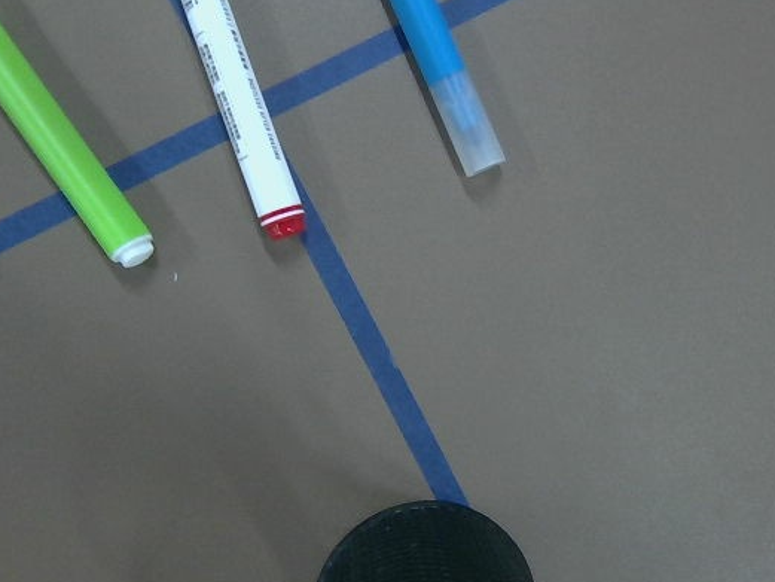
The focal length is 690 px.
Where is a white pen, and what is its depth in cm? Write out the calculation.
Location: (211, 21)
Edge pixels: (211, 85), (252, 71)
Size in the image = sqrt((252 - 211)**2 + (85 - 71)**2) = 43 px
Real size ~ 1.5 cm
Distance from the camera = focal length * real size / size in the image = 690 * 1.5 / 43 = 24.1 cm
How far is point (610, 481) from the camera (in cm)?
26.2
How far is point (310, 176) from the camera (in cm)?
25.0
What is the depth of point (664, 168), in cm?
26.4
